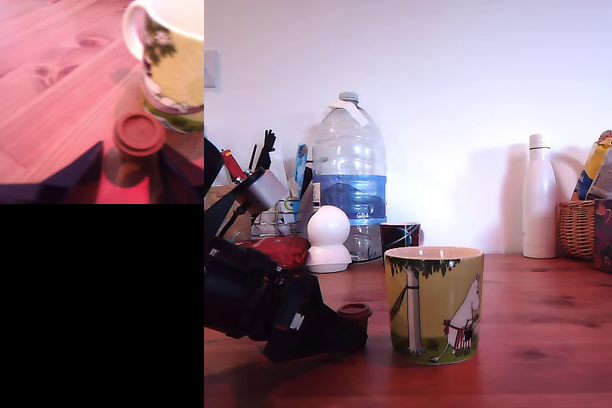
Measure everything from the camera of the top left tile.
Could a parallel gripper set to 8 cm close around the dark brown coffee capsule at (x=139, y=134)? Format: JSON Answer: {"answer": true}
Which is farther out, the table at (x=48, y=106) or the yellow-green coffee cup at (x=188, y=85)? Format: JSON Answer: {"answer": "table"}
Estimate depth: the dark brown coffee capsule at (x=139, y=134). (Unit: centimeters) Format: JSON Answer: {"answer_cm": 11.5}
